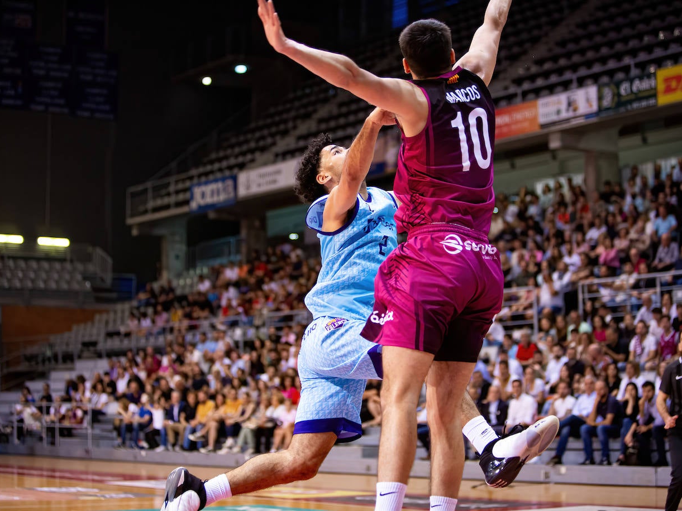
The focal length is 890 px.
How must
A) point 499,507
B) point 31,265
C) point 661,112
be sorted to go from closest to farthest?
point 499,507
point 661,112
point 31,265

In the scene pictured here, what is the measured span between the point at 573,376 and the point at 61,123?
23.0 meters

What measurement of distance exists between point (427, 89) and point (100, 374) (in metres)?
18.3

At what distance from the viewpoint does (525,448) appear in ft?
12.7

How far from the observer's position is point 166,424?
55.4ft

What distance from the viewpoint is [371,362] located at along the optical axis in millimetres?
4398

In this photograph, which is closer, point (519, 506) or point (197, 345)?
point (519, 506)

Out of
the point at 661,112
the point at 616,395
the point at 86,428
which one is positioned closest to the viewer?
the point at 616,395

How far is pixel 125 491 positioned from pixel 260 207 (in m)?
15.7

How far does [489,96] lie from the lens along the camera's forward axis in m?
4.06

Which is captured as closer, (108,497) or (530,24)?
(108,497)

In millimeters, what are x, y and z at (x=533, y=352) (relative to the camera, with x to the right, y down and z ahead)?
(2784, 1408, 12862)

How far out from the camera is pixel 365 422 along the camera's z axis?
13.8 m

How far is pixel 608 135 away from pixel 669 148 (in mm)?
1584

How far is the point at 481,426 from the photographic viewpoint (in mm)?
4192

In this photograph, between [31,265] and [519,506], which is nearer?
[519,506]

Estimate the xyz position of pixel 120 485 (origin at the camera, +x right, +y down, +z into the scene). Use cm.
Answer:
(-276, 289, 1118)

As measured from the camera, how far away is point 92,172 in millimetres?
30447

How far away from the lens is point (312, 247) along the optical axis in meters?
25.1

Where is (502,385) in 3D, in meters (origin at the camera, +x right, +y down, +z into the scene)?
(2.22, 1.80, 12.26)

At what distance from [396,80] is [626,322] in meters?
9.63

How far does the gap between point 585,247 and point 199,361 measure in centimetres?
850

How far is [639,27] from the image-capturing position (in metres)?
18.3
